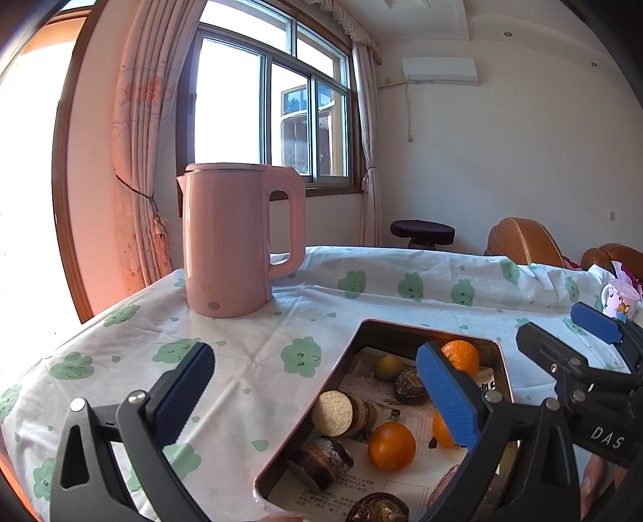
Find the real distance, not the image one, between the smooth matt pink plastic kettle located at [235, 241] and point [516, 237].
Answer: 155.6 centimetres.
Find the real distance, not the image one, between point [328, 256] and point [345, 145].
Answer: 205.6 centimetres.
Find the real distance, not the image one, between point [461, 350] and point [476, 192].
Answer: 244.2 centimetres.
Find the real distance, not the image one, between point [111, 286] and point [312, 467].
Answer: 97.8 centimetres.
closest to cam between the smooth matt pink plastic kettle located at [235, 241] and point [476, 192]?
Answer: The smooth matt pink plastic kettle located at [235, 241].
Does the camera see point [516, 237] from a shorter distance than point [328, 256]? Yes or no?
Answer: No.
